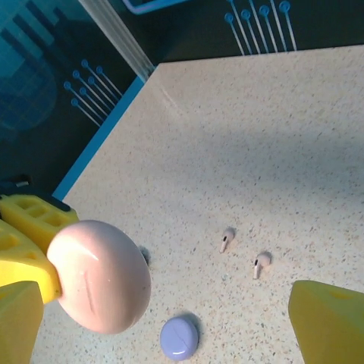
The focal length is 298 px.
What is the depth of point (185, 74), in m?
0.70
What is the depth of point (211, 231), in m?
0.43
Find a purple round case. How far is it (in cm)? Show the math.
Position in the image: (180, 336)
Edges: (160, 337), (199, 337)
Size in pixels = 199 − 160 = 39 px
Physical size ≈ 4.9 cm
Distance from the camera = focal length × physical size / size in pixels = 298 × 4.9 / 39 = 37.4 cm
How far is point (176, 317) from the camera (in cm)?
37.4
